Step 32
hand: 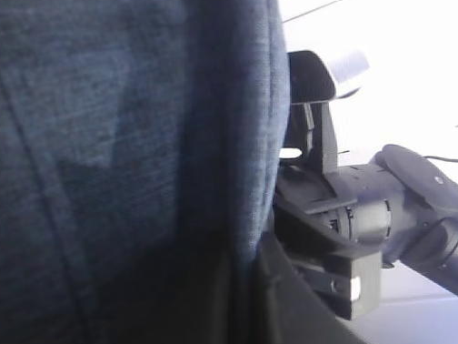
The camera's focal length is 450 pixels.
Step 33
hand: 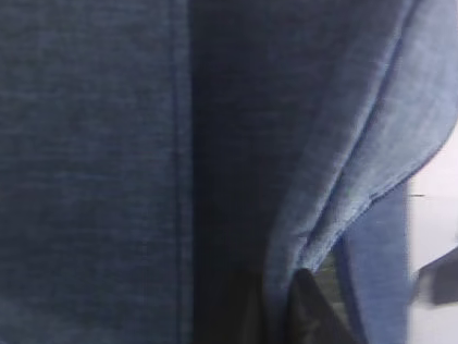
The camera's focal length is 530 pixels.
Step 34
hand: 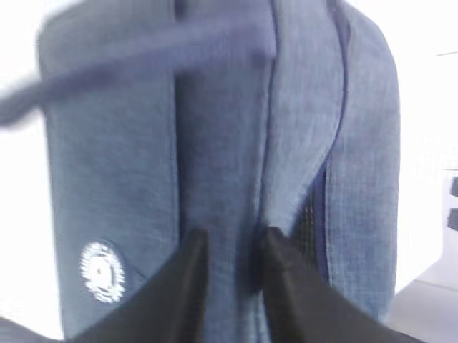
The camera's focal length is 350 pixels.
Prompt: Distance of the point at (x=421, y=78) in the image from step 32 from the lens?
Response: Depth: 79.8 centimeters.

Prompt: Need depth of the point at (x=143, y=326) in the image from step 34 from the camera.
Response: Maybe 6.6 centimeters.

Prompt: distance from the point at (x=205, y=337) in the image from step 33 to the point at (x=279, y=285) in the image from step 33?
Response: It comes to 2.2 centimeters.

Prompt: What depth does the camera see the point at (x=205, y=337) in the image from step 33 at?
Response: It's about 9.0 centimeters away.

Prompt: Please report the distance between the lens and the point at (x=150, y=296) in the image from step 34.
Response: The point at (x=150, y=296) in the image from step 34 sits about 7.9 centimeters away.

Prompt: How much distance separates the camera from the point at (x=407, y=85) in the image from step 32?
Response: That's 80.7 centimeters.

